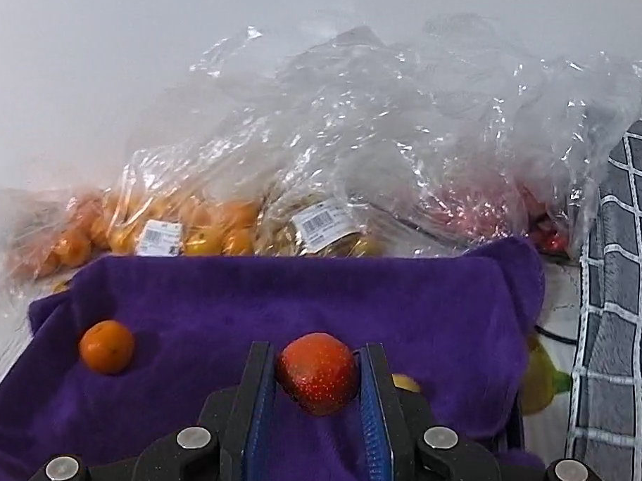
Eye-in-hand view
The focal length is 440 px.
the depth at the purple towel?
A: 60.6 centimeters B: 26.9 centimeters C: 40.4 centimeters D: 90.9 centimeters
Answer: B: 26.9 centimeters
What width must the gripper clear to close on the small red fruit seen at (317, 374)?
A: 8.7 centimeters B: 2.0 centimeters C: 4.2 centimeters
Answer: B: 2.0 centimeters
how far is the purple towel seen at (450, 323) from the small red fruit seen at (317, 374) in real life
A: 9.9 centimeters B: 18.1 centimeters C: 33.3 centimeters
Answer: B: 18.1 centimeters
